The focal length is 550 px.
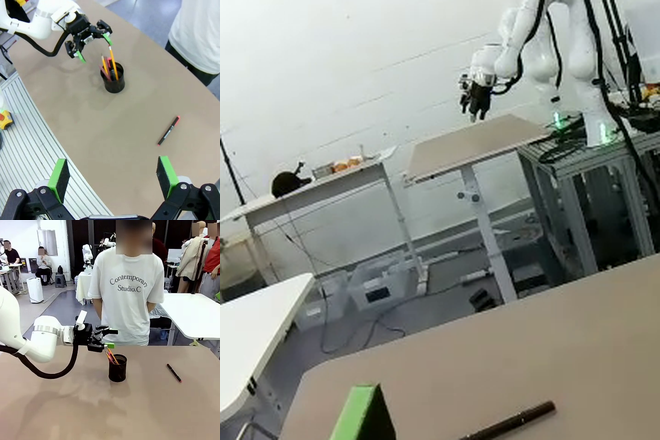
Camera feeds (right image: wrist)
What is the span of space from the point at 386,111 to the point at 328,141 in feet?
1.61

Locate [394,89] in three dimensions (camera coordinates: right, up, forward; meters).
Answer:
(-0.346, 0.964, 3.988)

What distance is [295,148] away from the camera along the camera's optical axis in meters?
4.08

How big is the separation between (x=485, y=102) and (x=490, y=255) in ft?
2.31

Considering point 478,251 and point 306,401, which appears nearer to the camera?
point 306,401

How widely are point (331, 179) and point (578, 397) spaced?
9.742 feet

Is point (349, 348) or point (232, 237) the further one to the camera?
point (232, 237)

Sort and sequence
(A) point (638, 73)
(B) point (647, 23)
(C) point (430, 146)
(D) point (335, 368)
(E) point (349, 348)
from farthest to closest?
(E) point (349, 348) → (C) point (430, 146) → (A) point (638, 73) → (B) point (647, 23) → (D) point (335, 368)

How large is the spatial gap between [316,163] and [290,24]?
1.06 m

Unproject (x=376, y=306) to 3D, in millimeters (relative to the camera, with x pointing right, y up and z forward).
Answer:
(-430, -579, 3653)

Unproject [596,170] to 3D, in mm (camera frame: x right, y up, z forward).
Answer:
(835, 268, 2851)

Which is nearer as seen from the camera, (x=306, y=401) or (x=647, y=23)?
(x=306, y=401)

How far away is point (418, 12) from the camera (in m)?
3.85

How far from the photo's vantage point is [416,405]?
0.58 m

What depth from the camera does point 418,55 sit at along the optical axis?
3.93 m

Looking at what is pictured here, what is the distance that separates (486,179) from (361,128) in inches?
41.36

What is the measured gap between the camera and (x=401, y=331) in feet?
10.30

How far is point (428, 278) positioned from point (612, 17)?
212.7cm

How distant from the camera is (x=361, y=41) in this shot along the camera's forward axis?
389.9 cm

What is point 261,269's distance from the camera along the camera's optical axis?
152.73 inches

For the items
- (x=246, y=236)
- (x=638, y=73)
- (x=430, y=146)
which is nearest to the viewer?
(x=638, y=73)

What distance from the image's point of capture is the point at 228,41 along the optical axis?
387.8 centimetres

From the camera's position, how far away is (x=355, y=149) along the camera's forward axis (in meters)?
4.09
